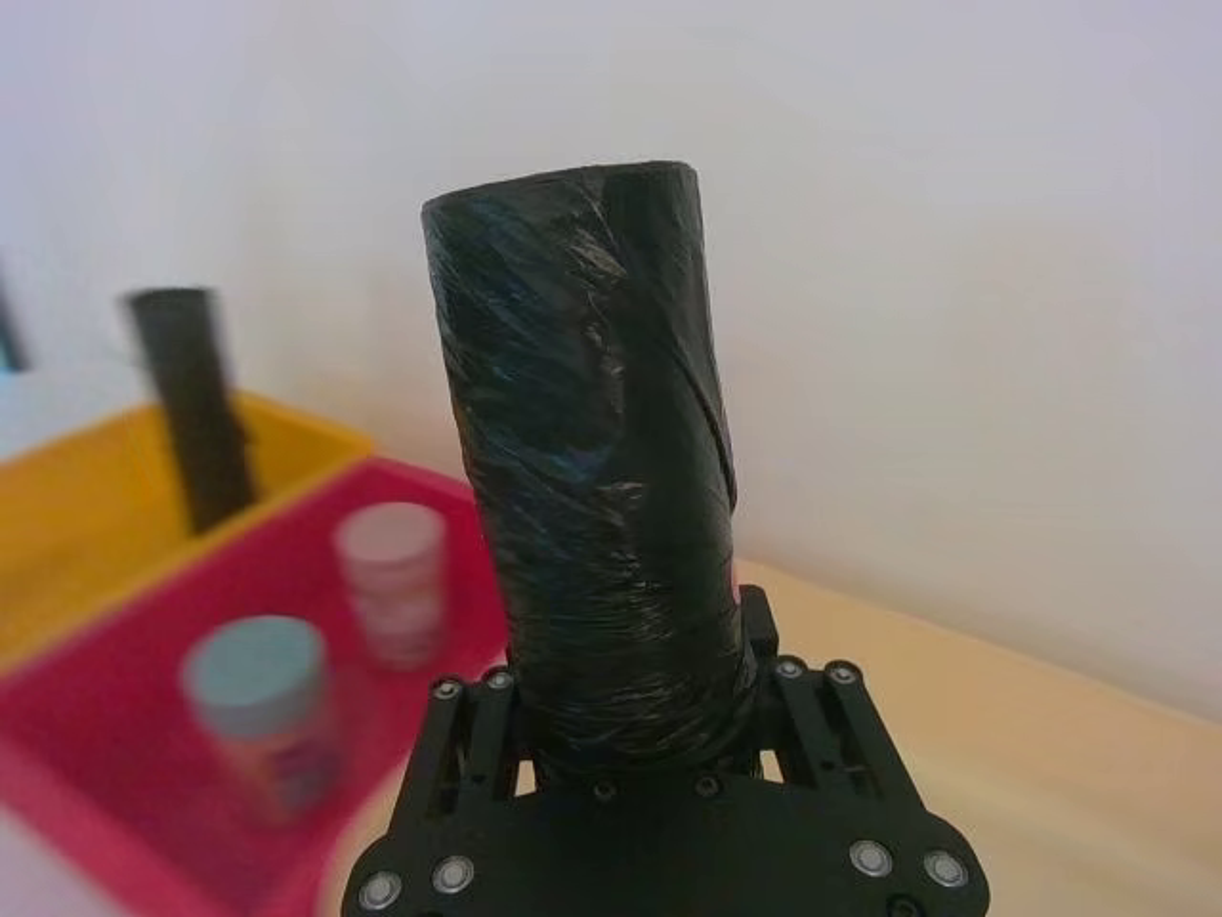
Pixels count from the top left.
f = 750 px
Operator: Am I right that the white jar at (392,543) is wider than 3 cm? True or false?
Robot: true
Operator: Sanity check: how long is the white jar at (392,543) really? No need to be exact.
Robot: approximately 8 cm
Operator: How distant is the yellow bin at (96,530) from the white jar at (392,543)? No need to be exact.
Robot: approximately 26 cm
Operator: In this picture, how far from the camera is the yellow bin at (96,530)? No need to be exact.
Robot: approximately 48 cm
